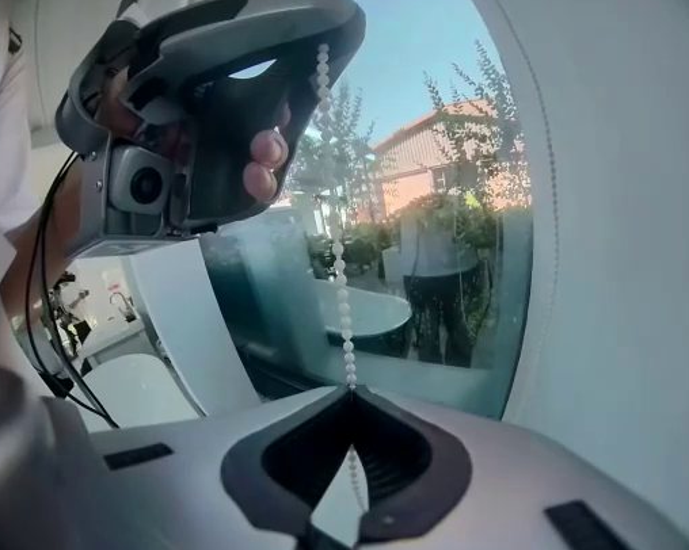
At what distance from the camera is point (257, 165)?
0.09 m

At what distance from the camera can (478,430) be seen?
0.170 feet

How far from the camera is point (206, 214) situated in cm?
10.7

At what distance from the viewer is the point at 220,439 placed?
0.05 m

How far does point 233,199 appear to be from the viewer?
106 millimetres

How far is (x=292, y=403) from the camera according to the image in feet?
0.27
